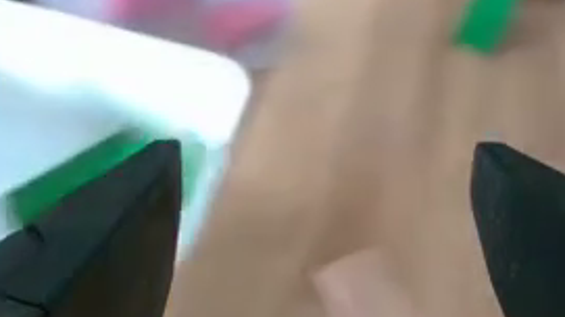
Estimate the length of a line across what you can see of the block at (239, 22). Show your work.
Actual size ≈ 5.8 cm
Edges: (205, 31), (288, 10)
Size in pixels = sqrt((288 - 205)^2 + (31 - 10)^2) = 86 px
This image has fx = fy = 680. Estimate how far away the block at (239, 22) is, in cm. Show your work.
Distance from the camera = focal length * actual size / size in pixels = 680 * 5.8 / 86 = 45.9 cm
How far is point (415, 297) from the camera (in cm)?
34.8
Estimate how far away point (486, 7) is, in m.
0.513
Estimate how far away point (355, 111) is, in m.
0.442
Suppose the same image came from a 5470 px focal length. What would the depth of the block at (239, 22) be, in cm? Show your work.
Distance from the camera = focal length * actual size / size in pixels = 5470 * 5.8 / 86 = 368.9 cm
